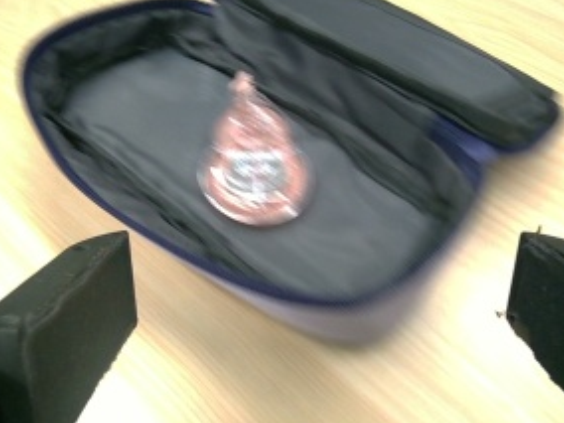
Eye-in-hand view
Prompt: How far is the packet at pixel (255, 161) from me, looking through this camera?
Response: The camera is 223 millimeters from the packet at pixel (255, 161).

Prompt: For this image, is the surface at (179, 227) less than 100 millimeters away from the camera? Answer yes or no.
Response: no

Prompt: dist the packet at pixel (255, 161) to the surface at (433, 304)?
Response: Roughly 110 millimeters in a straight line.

Prompt: How distant is the surface at (179, 227) from the surface at (344, 217)?
Response: roughly 79 millimeters

Prompt: Need depth of the surface at (336, 6) from the camera.
Response: 258 millimeters from the camera.

Prompt: Estimate how far from the lens the surface at (433, 304) is.
Response: About 194 millimeters.

Prompt: Camera-to-surface at (40, 74) range?
Response: Somewhere near 216 millimeters.

Prompt: what's the real distance the surface at (336, 6) to the surface at (507, 163)
Response: Straight line: 134 millimeters.

